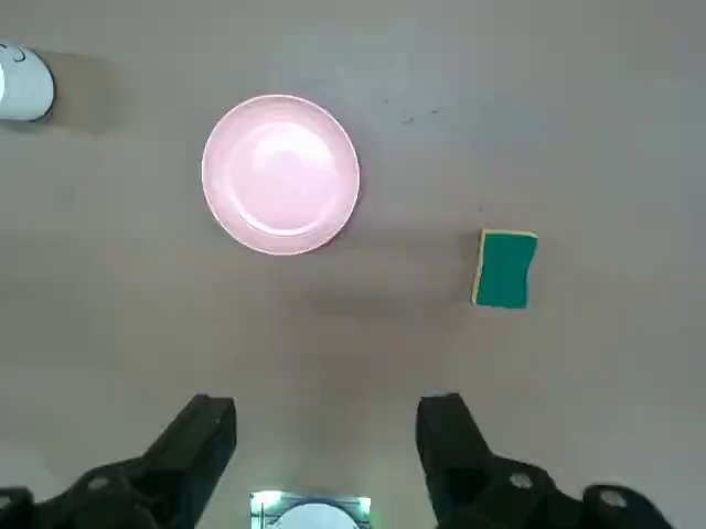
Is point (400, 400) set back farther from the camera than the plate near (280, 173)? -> Yes
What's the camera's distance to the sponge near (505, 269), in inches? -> 22.0 inches
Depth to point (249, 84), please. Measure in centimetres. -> 52.7 centimetres
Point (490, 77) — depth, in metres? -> 0.520 metres
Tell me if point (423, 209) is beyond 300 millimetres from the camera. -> Yes
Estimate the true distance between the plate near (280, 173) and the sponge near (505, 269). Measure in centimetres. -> 31.9 centimetres
